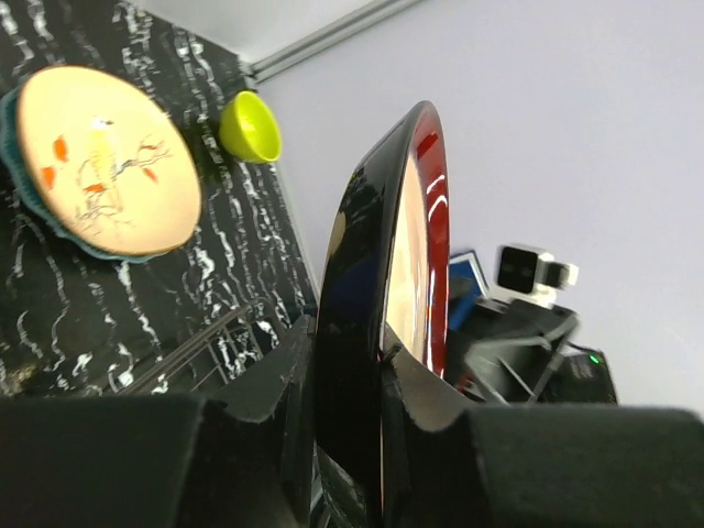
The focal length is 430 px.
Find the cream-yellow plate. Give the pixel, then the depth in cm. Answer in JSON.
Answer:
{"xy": [105, 165], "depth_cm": 43.5}

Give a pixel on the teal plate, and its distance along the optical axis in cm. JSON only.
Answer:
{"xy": [41, 207], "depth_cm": 36.2}

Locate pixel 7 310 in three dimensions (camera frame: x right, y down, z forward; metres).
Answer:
(-0.279, 0.034, 0.342)

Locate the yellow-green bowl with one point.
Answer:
(250, 127)

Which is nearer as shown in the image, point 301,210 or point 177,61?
point 177,61

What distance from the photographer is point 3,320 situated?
1.108 feet

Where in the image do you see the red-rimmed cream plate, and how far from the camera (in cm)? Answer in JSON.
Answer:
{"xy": [369, 286], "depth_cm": 11.2}

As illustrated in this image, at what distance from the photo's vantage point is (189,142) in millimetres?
593

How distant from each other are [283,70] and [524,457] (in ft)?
3.01

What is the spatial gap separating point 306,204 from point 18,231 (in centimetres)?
55.0

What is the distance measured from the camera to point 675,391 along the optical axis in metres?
0.72

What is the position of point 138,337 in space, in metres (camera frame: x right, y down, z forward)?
(-0.224, 0.072, 0.444)

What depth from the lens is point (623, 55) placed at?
0.66 metres

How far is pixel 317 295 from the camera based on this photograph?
820mm

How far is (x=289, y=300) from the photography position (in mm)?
728

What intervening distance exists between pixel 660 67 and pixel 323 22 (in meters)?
0.56

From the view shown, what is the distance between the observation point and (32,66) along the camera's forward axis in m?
0.41

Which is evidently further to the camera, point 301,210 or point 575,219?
point 301,210

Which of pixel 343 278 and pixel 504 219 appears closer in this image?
pixel 343 278

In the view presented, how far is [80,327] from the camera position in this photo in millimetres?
393

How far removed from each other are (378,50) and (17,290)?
2.229 feet
